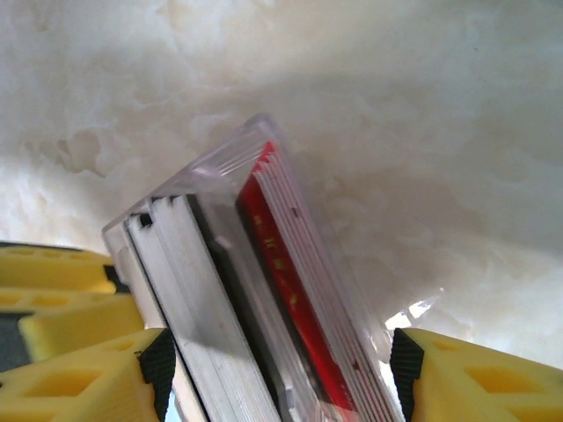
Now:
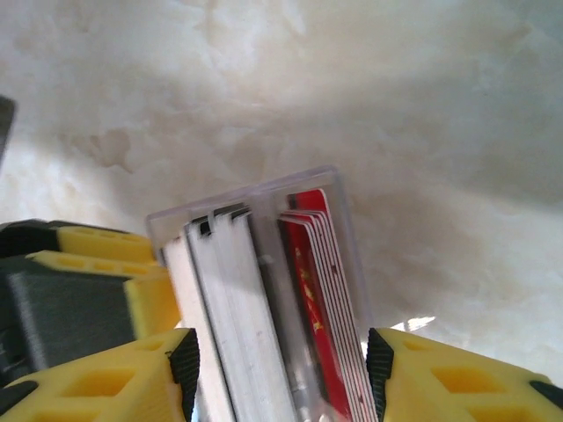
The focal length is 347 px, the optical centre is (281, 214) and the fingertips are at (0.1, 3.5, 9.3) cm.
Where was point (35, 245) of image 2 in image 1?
out of view
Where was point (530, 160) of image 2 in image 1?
[531, 118]
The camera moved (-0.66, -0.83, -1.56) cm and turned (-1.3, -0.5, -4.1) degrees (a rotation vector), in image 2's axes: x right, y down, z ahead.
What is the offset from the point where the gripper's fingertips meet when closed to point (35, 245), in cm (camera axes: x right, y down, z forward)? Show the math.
Match in image 1: out of view, so can't triangulate
Depth ≈ 16.6 cm
Right of the camera = (x - centre x) * depth / focal length = (35 - 281) * 16.6 / 347 = -11.8 cm
Down from the camera = (y - centre y) * depth / focal length = (245 - 214) * 16.6 / 347 = 1.5 cm
From the fingertips = (right, down, depth) - fingertips = (-11.8, 1.5, 16.6) - (0.1, 3.5, 9.3) = (-11.9, -2.0, 7.3) cm
Between the fingers? no
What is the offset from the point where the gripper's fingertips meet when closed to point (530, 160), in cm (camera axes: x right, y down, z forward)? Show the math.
Match in image 1: (531, 118)
Lens distortion: small
With the camera's turn undone = (531, 118) rotated by (1.3, 0.5, 4.1) degrees = (544, 127)
Parallax in y = 127 - 160 = -33 px
Pixels from centre = 127 - 214 = -87 px
Depth = (focal length * move down - pixels from centre * move ahead) / parallax = (347 * (-0.83) - (-87) * (-1.56)) / (-33) = (-288.01 - 135.72) / (-33) = -423.73 / (-33) = 12.8 cm
Right of the camera = (x - centre x) * depth / focal length = (530 - 281) * 12.8 / 347 = 9.2 cm
Down from the camera = (y - centre y) * depth / focal length = (160 - 214) * 12.8 / 347 = -2.0 cm
From the fingertips = (right, down, depth) - fingertips = (9.2, -2.0, 12.8) - (0.1, 3.5, 9.3) = (9.1, -5.5, 3.5) cm
Between the fingers? no
